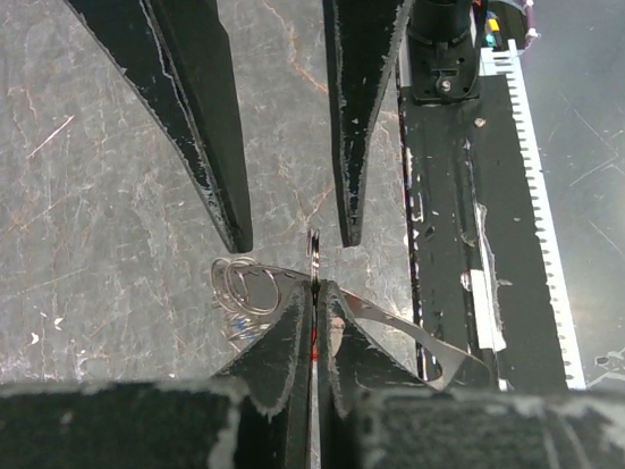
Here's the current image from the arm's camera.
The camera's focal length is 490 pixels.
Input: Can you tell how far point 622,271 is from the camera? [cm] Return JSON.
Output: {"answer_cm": 41.7}
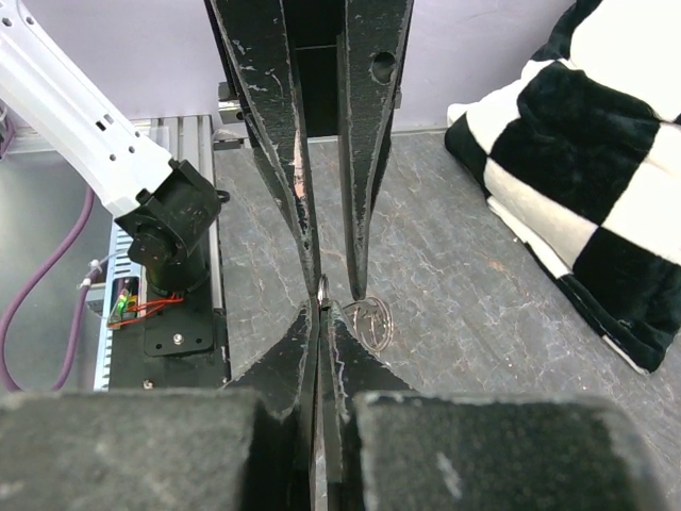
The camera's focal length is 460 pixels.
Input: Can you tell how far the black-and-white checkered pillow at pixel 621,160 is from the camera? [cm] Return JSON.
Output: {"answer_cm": 48.9}
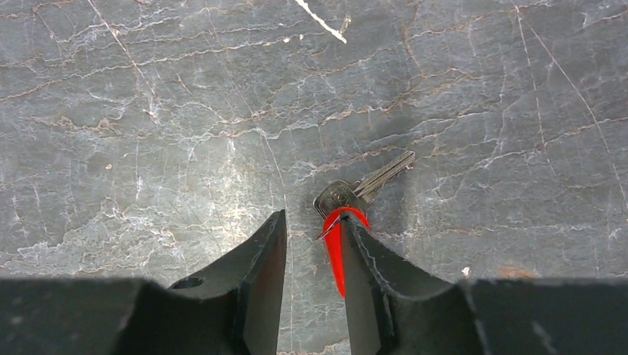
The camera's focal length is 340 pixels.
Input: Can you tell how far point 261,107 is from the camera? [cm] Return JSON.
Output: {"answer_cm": 16.6}
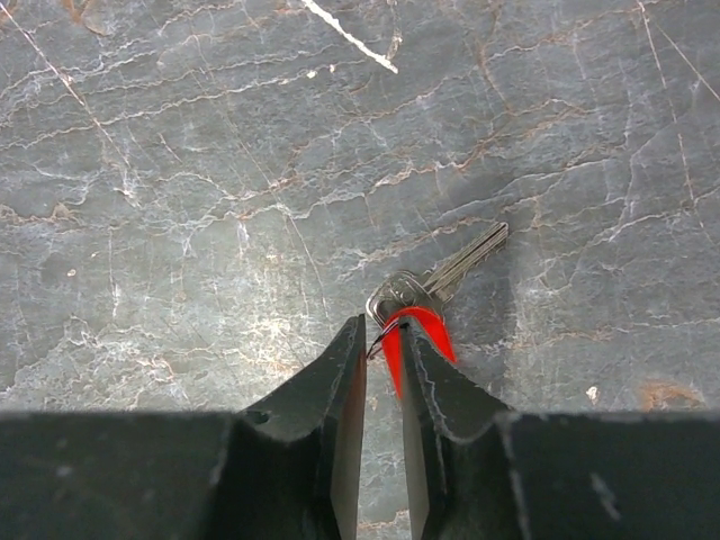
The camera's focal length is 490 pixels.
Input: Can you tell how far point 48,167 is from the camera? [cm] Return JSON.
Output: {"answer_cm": 18.1}
